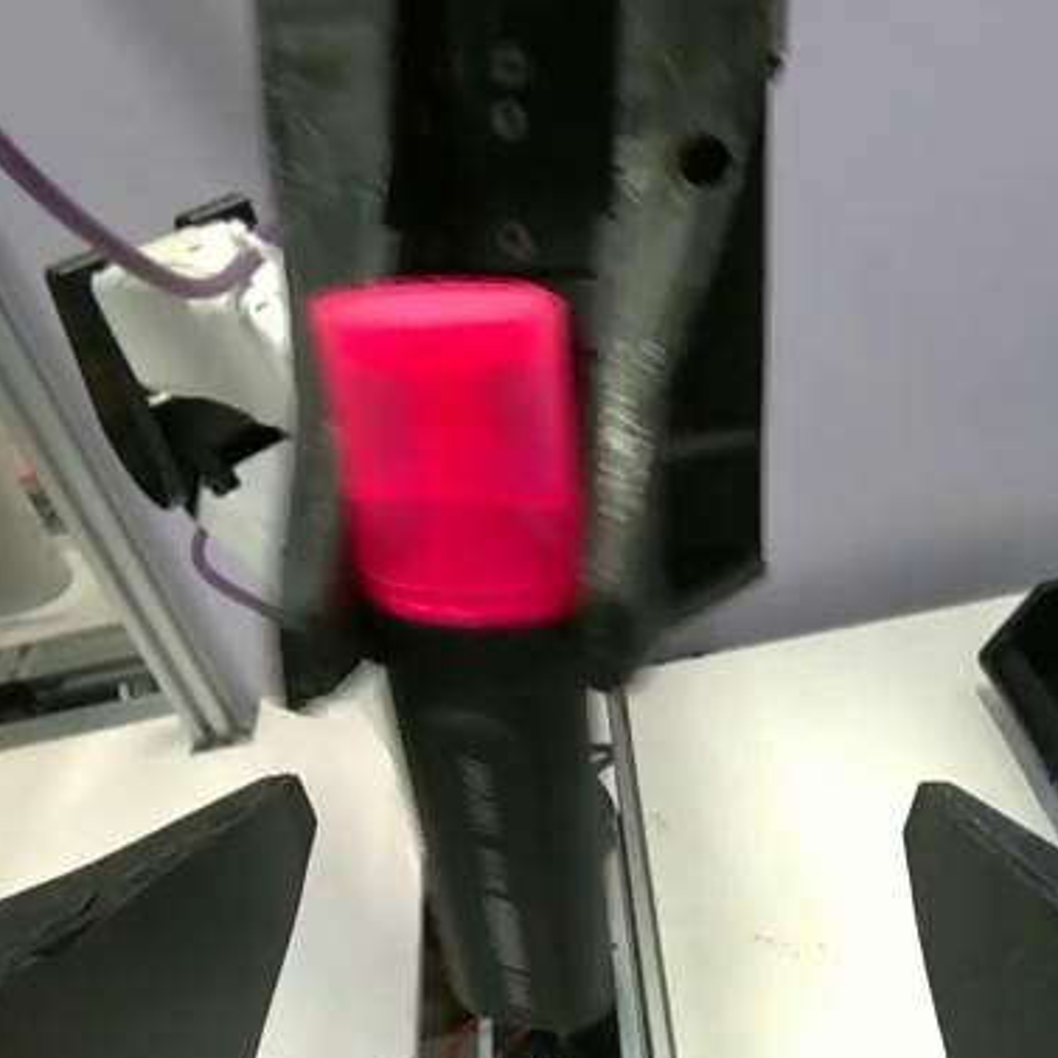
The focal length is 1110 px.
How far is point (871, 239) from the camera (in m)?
0.69
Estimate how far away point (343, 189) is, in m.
0.16
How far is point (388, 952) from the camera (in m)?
0.66
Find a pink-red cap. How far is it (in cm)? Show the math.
Position in the image: (447, 377)
Edges: (437, 281), (461, 623)
Span in pixels = √((461 − 437)² + (623 − 281)²) = 343 px
Actual span ≈ 3.6 cm
Distance = focal length × actual span / span in pixels = 1110 × 3.6 / 343 = 11.7 cm
